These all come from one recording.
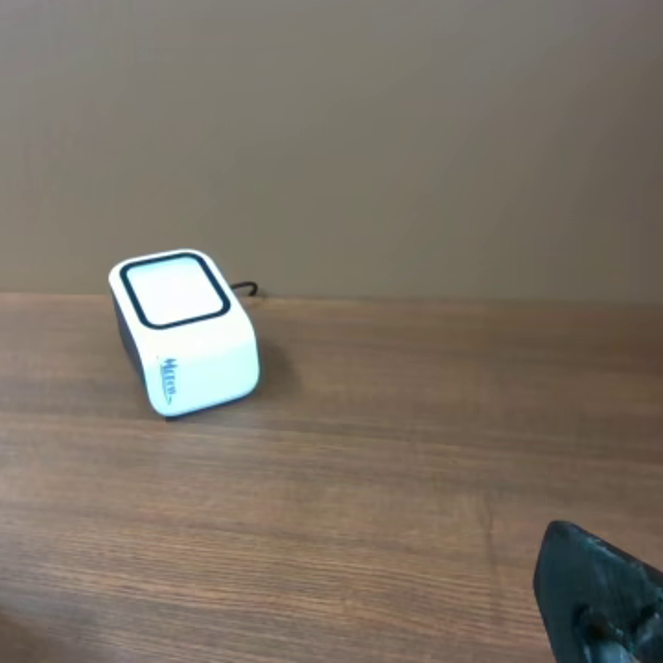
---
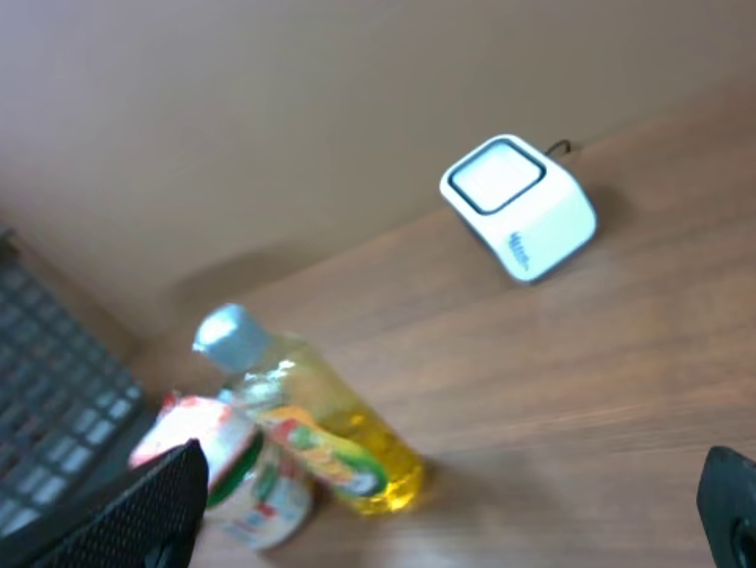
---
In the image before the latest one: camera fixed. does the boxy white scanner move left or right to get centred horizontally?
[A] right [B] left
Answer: A
